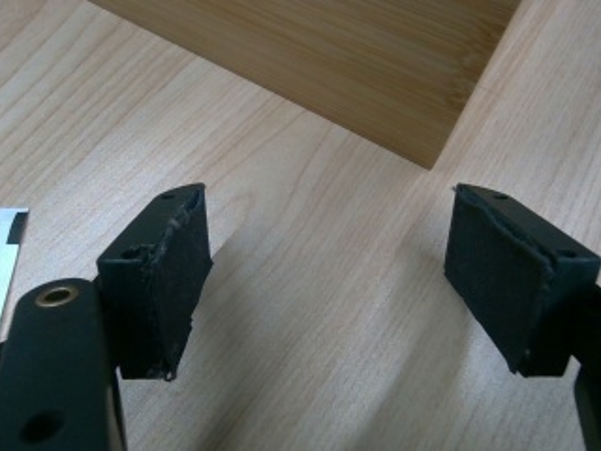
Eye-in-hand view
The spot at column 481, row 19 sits 77 millimeters from the camera.
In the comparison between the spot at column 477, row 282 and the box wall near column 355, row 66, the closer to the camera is the spot at column 477, row 282.
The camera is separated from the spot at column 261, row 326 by 98 millimeters.
